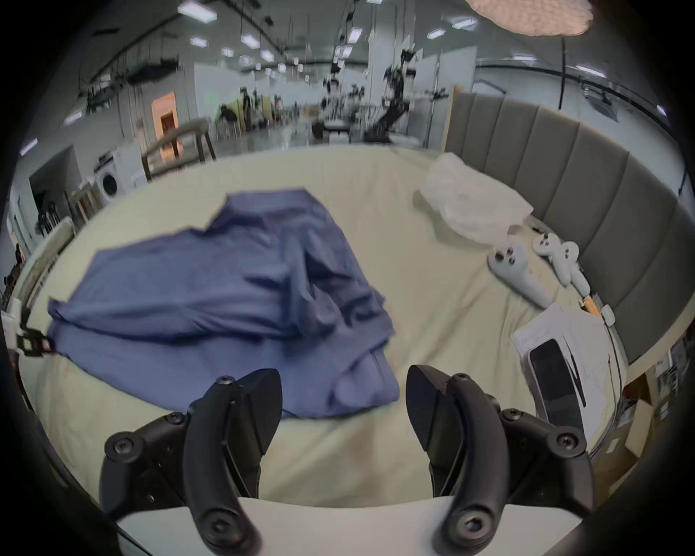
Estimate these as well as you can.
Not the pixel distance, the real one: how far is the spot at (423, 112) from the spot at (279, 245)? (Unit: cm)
Approximately 377.2 cm
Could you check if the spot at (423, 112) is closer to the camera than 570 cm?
Yes
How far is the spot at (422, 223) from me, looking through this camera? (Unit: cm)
Approximately 34.3 cm
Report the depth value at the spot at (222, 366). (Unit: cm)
Approximately 15.9 cm
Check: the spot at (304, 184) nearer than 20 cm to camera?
No
